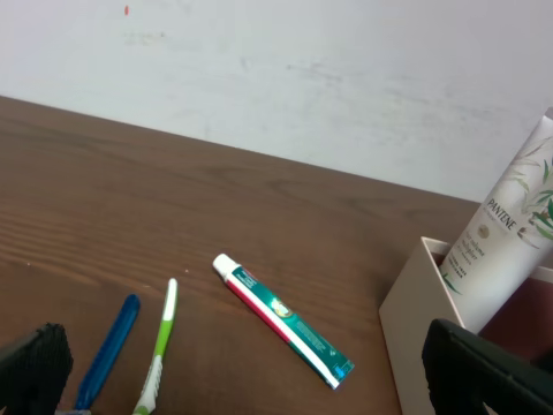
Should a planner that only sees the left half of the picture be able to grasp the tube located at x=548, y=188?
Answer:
No.
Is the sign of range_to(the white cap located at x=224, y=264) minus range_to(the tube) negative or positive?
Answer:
Positive.
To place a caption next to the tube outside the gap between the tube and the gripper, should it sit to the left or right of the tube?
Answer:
Right.
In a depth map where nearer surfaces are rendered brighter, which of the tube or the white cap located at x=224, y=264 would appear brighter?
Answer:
The tube.
